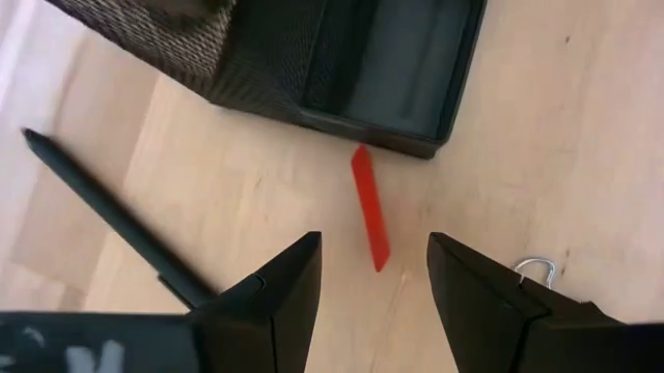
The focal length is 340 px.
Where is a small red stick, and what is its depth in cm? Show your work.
Location: (369, 207)
Endpoints: (357, 148), (383, 268)
Size in pixels = √((383 − 357)² + (268 − 148)²) = 123 px
True size ≈ 5.4 cm
Depth = focal length × true size / size in pixels = 340 × 5.4 / 123 = 14.9 cm
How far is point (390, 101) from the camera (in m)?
0.144
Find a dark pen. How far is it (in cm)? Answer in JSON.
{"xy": [104, 211], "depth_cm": 16.1}
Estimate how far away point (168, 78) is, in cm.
16.5
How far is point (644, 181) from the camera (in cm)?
13.3
